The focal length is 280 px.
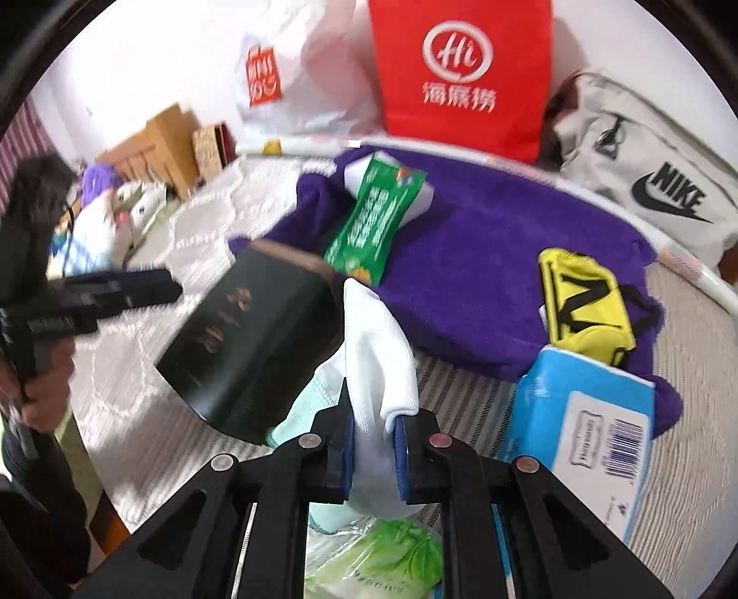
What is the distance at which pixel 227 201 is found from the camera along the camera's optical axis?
0.352 m

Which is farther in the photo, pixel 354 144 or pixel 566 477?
pixel 354 144

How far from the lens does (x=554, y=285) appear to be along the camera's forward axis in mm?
190

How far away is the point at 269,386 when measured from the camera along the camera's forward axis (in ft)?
0.498

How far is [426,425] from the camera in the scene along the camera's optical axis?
0.089 m

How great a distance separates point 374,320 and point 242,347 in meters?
0.079

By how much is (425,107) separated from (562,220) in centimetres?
23.3

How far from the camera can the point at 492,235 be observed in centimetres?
24.9

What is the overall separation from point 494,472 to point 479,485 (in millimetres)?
13

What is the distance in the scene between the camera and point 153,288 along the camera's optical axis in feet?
0.442

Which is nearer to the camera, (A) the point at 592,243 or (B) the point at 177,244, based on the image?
(A) the point at 592,243

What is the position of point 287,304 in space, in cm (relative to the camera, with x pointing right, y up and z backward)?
(-5.0, 0.5, -15.7)

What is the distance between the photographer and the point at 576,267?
7.52 inches

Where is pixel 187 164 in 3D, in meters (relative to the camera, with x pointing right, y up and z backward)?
(-0.608, 0.484, -0.674)

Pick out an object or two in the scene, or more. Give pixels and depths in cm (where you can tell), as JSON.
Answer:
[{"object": "pale mint-green cloth", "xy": [300, 415]}, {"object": "barcode label", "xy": [586, 424], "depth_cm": 10.2}, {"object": "white soft sock", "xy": [378, 350], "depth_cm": 11.0}, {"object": "light green leaf-printed packet", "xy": [392, 558]}]

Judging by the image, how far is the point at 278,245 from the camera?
185 mm

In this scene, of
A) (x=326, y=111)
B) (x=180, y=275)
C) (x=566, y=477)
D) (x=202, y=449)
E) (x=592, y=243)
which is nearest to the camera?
(x=566, y=477)

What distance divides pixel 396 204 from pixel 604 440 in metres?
0.228
